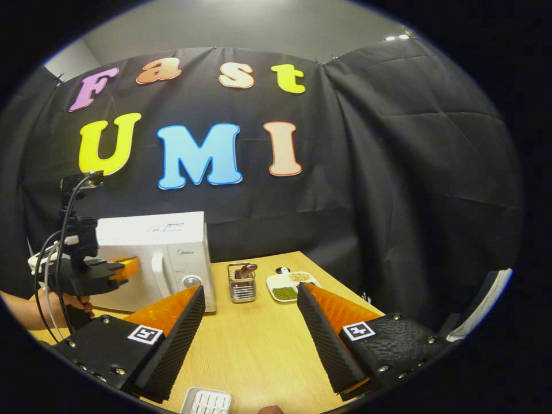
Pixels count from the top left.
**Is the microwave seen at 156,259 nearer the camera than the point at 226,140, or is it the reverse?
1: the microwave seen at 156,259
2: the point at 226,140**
1

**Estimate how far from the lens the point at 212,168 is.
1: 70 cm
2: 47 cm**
1

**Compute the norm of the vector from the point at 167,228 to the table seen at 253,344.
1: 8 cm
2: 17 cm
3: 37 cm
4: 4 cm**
3

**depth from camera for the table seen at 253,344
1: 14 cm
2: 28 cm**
2

